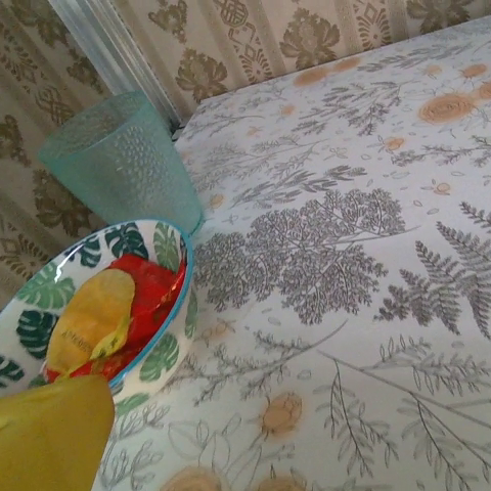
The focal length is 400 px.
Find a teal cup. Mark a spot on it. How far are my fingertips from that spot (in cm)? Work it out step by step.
Where the fingertips would meet: pixel (309, 391), depth ≈ 9.4 cm
Teal cup: pixel (113, 153), depth ≈ 23.1 cm
Ahead = object depth − fingertip depth = 23.1 − 9.4 = 13.7 cm
Right of the fingertips ≈ -11.2 cm
Down from the fingertips ≈ -8.8 cm
Straight-line distance = √(ahead² + right² + down²) = √(13.7² + (-11.2)² + (-8.8)²) = 19.8 cm
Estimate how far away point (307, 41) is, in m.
0.445
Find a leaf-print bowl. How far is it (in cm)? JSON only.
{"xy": [6, 365], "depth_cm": 20.2}
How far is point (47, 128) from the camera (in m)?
0.384
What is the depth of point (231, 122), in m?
0.425
